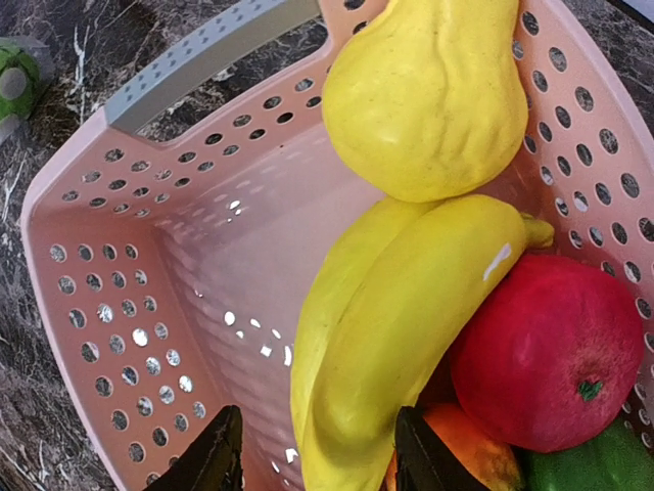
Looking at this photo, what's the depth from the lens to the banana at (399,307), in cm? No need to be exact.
9 centimetres
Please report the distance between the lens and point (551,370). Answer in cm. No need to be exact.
8 centimetres
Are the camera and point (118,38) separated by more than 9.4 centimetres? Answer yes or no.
yes
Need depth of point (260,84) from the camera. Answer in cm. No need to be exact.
12 centimetres
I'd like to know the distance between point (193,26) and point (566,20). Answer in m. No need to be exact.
0.21 metres
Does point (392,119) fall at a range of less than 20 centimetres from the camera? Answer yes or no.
yes
